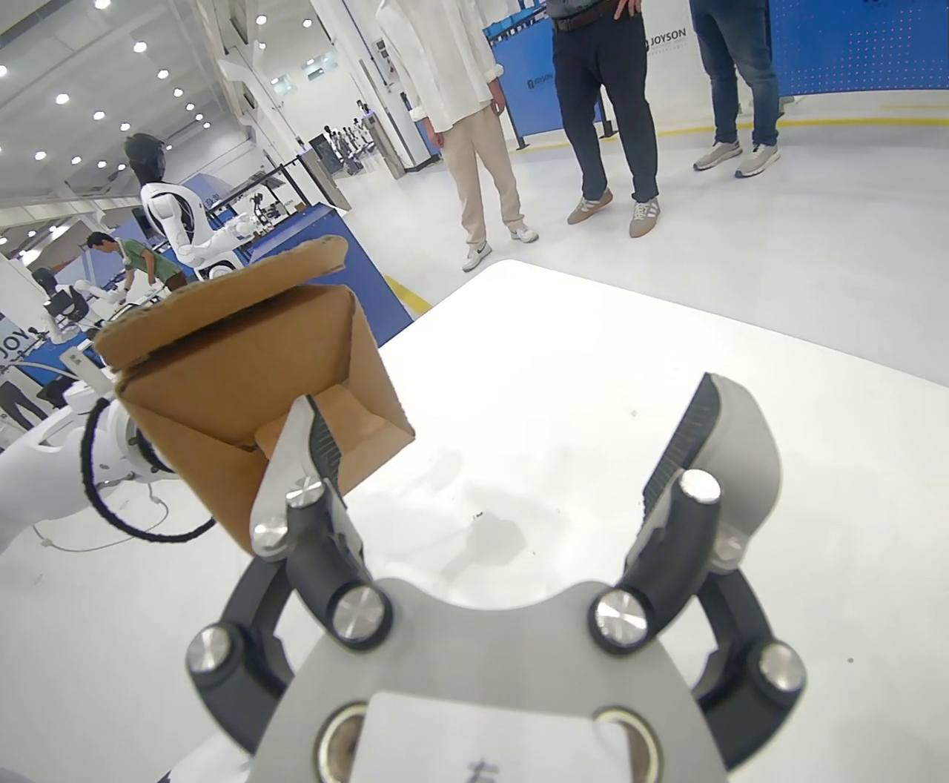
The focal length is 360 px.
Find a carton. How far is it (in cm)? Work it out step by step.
Pixel: (239, 362)
Edge pixels: (157, 449), (376, 344)
Apparent size = √((376 − 157)² + (449 − 344)²) = 243 px
Physical size ≈ 8.6 cm
Depth = focal length × physical size / apparent size = 360 × 8.6 / 243 = 12.7 cm
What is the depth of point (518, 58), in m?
3.730
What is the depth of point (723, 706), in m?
0.055
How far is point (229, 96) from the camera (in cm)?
510.8
